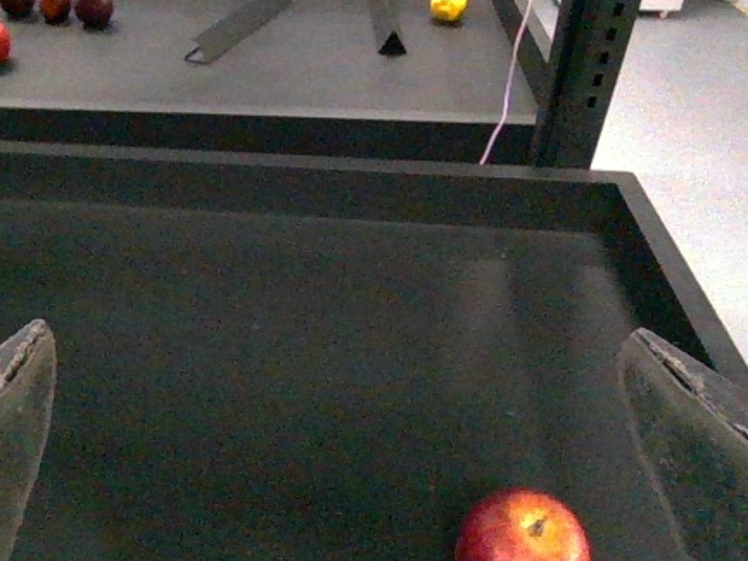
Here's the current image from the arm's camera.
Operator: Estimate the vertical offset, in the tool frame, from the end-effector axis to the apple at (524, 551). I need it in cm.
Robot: 32.2 down
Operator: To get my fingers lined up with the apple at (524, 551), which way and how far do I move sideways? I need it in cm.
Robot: 13.9 to the right
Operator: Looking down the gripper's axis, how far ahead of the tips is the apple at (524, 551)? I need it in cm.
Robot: 17.4
